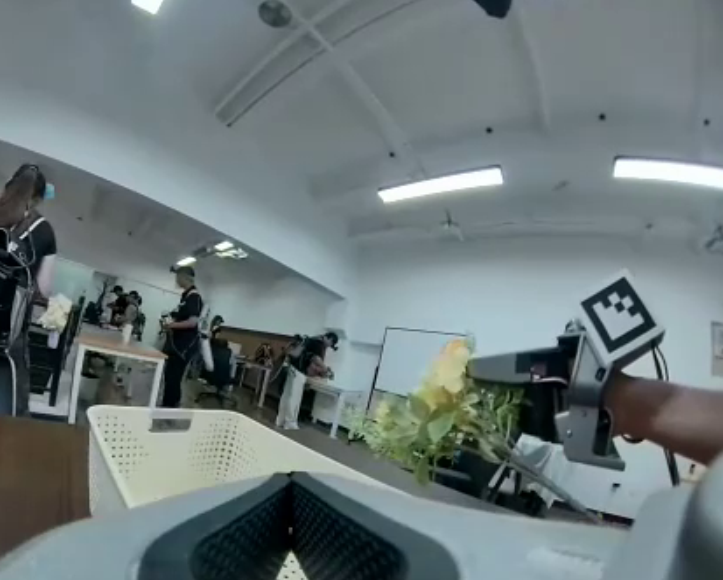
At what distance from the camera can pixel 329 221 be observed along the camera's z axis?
405.4 centimetres

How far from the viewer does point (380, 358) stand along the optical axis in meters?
3.676

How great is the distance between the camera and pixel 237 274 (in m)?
5.636

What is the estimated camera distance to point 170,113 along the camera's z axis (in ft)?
6.824

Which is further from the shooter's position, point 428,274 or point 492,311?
point 428,274

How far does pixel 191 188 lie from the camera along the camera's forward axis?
2303mm

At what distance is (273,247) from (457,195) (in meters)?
2.350

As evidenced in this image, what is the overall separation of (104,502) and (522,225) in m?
3.952

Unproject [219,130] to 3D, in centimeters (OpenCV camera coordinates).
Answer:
(-145.8, -186.9, 256.0)

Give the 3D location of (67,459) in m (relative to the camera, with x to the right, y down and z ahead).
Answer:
(-0.463, 0.260, 0.199)

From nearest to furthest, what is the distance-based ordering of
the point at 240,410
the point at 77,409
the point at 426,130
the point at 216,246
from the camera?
the point at 77,409
the point at 426,130
the point at 240,410
the point at 216,246

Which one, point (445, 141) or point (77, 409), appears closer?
point (77, 409)

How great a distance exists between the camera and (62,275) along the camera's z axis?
109.46 inches

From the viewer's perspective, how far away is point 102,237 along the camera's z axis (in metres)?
3.425

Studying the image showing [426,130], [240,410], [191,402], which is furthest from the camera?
[240,410]

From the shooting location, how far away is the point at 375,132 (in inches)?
109.72

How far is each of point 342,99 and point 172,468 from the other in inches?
119.63

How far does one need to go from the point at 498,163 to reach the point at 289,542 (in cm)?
343.9

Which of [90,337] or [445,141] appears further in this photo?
[445,141]

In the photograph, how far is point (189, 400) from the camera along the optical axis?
9.987 feet

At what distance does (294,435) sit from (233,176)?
2.897 meters

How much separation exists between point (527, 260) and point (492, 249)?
0.466 meters

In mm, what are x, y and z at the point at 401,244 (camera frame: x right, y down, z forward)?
(632, -712, 4293)
